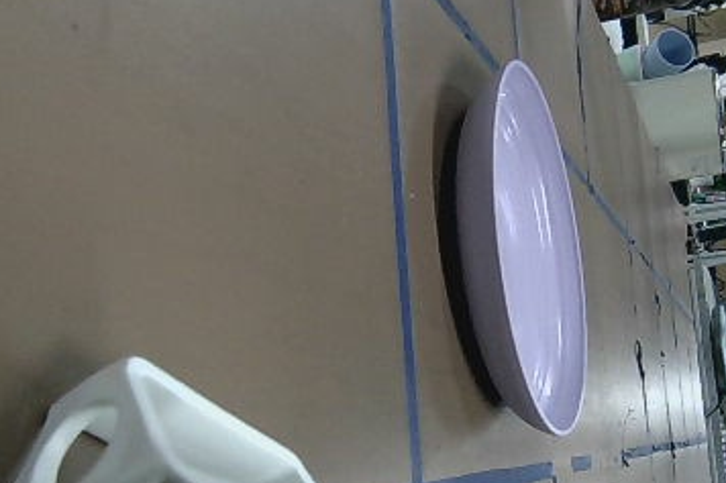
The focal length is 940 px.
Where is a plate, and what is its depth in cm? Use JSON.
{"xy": [521, 251], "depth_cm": 54.2}
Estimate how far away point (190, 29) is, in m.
0.248
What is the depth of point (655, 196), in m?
1.409
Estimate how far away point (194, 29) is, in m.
0.250
